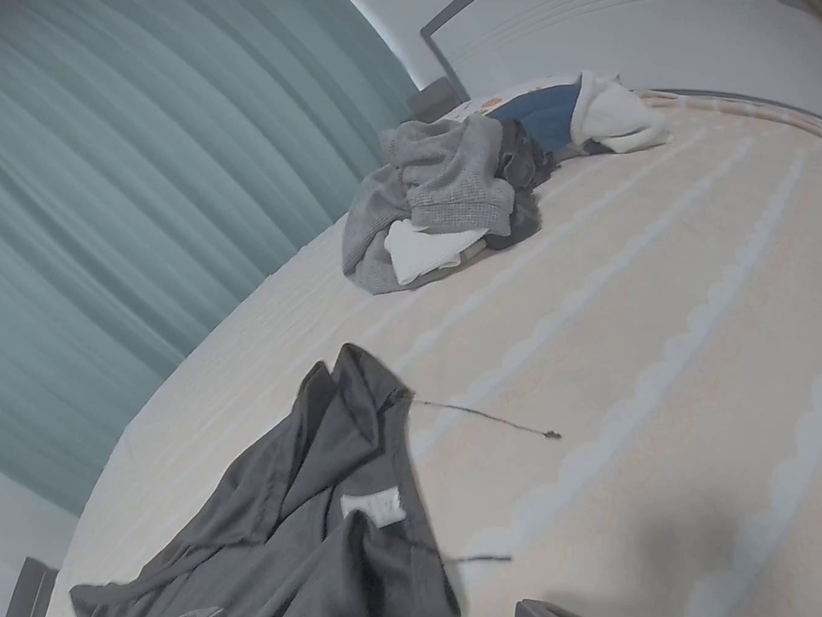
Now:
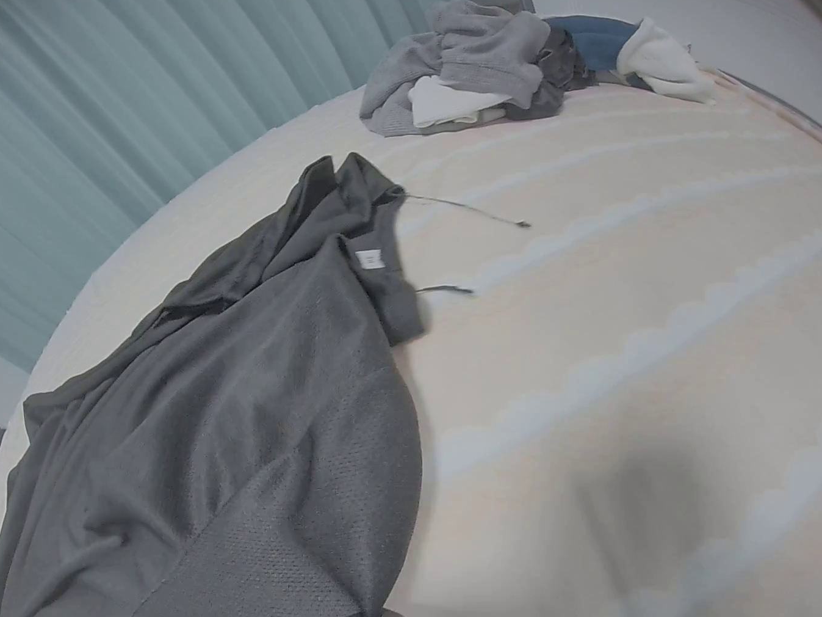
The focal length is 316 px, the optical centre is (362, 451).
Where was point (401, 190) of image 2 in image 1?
[406, 390]
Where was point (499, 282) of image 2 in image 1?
[537, 538]
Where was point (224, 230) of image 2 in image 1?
[237, 417]
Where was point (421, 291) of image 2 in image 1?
[452, 562]
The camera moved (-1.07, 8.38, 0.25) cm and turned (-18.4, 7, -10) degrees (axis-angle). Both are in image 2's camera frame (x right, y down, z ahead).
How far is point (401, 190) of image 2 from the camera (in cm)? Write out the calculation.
Match in image 1: (406, 390)
Lens distortion: too large to triangulate
Depth ≈ 18.6 cm
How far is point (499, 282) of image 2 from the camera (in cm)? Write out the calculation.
Match in image 1: (537, 538)
Lens distortion: too large to triangulate
Depth ≈ 12.8 cm
